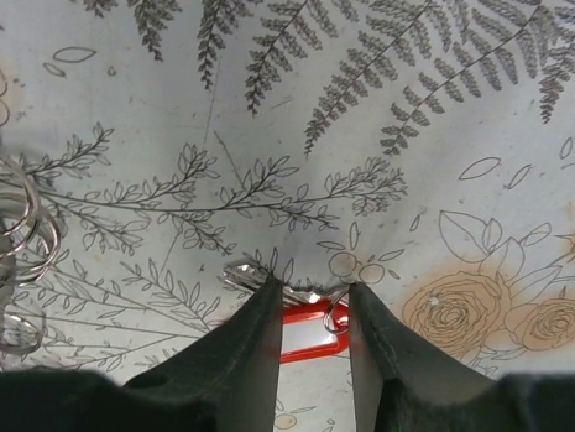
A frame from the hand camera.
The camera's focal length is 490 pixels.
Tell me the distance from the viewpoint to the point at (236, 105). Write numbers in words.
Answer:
Twelve centimetres.
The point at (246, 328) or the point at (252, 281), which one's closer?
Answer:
The point at (246, 328).
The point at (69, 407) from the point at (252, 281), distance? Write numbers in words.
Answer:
Twelve centimetres.
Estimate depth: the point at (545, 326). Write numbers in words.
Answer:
Seventeen centimetres.
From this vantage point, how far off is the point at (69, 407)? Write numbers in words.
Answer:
Three centimetres.
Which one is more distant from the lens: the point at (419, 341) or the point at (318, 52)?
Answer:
The point at (318, 52).
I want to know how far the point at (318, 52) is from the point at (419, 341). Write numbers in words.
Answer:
Seven centimetres.
